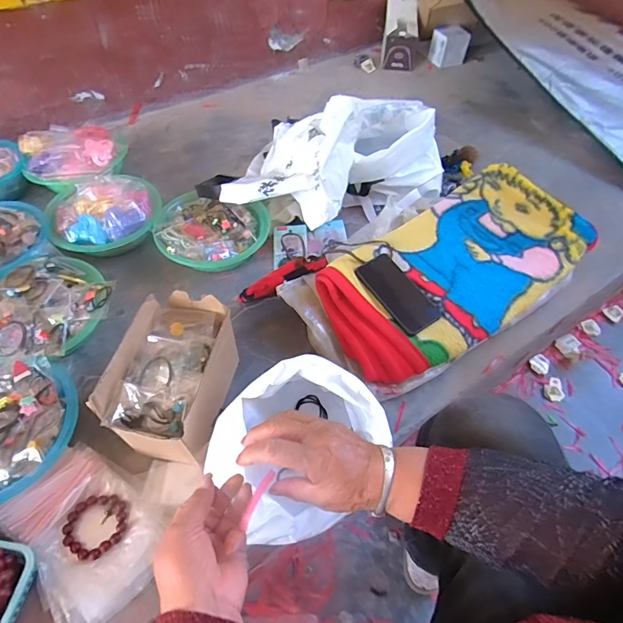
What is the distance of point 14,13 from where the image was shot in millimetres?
968

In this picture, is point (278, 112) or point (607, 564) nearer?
point (607, 564)

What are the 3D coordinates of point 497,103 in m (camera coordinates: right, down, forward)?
(0.672, -0.747, 1.499)

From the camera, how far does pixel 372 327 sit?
74.0 cm

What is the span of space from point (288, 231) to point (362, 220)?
0.20 meters

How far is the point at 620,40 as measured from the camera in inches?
55.40

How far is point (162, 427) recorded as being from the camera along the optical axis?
1.831 ft

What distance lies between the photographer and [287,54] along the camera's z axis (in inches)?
57.51

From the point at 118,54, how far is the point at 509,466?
1352mm

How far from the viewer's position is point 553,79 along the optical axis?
1.27 meters

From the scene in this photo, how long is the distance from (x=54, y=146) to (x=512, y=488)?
1.16 m

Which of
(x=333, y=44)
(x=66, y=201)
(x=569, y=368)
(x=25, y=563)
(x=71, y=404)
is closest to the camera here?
(x=25, y=563)

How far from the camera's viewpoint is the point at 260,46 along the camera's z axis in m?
1.38

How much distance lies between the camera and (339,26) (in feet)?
4.93

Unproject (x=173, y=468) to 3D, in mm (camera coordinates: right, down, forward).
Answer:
(-218, 249, 657)

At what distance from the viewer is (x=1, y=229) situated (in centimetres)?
81.1

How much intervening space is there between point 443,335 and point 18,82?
1206mm

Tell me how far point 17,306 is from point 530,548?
2.653 feet

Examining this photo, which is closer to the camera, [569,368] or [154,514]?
[154,514]

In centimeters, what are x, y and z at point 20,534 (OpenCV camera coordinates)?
(-39.2, 30.1, 55.8)

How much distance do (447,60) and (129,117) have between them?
44.86 inches

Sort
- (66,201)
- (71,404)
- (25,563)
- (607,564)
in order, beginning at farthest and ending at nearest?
(66,201) > (71,404) > (25,563) > (607,564)

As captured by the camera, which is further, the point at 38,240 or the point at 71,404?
the point at 38,240
